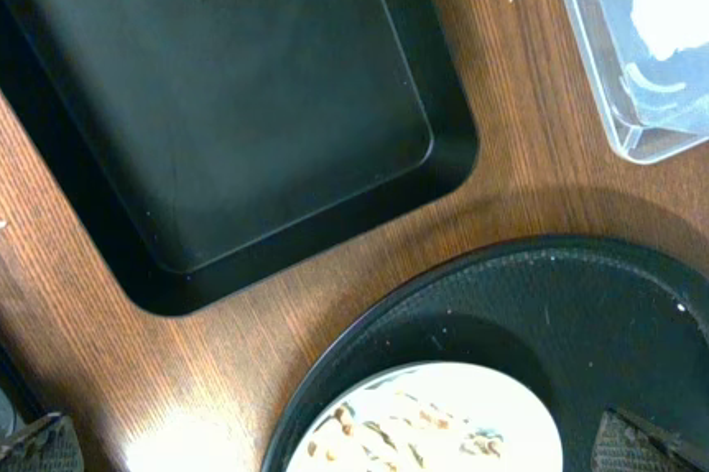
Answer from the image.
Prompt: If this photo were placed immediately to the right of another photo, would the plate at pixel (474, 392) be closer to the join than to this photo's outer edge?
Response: no

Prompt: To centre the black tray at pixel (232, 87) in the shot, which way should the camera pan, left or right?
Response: left

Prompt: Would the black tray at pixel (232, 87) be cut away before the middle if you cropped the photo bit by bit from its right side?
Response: no

